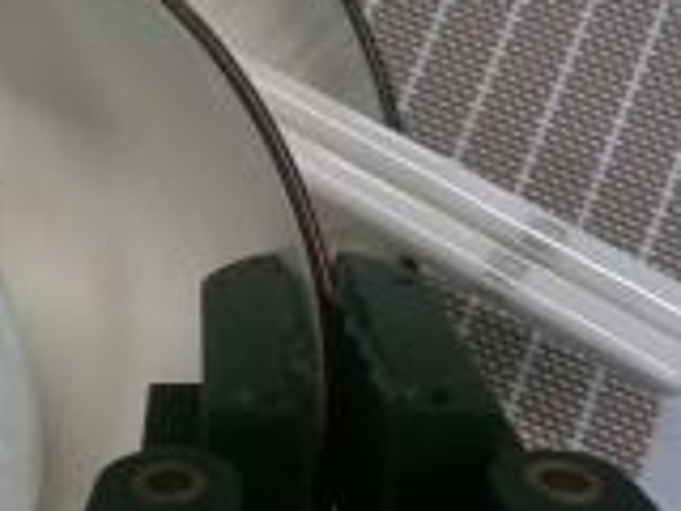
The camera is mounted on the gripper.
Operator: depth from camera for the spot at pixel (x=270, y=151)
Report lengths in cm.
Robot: 9.8 centimeters
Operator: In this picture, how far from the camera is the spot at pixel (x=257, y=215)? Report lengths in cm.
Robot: 10.8 centimeters
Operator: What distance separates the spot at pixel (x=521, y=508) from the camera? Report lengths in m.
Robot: 0.070 meters
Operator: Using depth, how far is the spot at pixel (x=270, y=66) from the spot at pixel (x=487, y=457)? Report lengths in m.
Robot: 0.095 meters
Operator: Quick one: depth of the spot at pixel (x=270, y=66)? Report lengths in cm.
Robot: 15.6 centimeters
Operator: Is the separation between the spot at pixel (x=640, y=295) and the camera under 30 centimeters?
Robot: Yep
